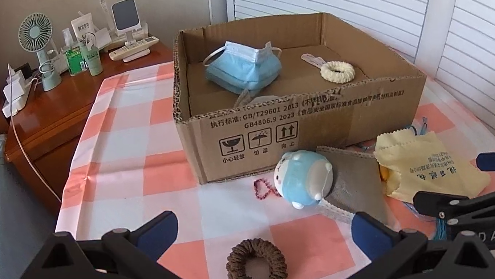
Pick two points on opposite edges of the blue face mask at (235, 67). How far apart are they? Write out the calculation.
Actual span ≈ 9.8 cm
Edges: (205, 67), (281, 69)
Apparent span = √((281 - 205)² + (69 - 67)²) = 76 px
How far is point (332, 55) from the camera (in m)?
0.407
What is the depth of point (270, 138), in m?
0.229
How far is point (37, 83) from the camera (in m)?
0.528
